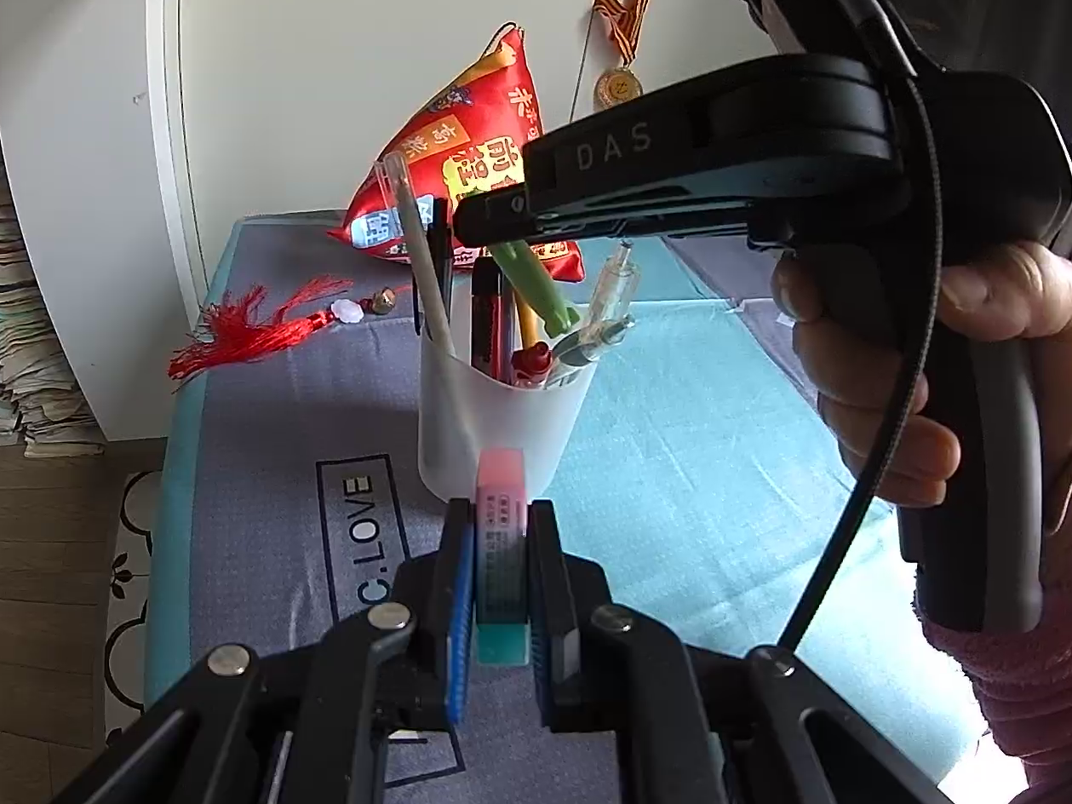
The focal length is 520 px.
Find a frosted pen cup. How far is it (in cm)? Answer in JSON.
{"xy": [468, 414], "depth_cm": 20.5}
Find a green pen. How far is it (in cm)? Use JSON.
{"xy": [525, 272], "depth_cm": 18.6}
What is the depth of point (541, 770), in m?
0.17
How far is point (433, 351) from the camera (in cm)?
20.0
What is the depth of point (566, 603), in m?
0.08
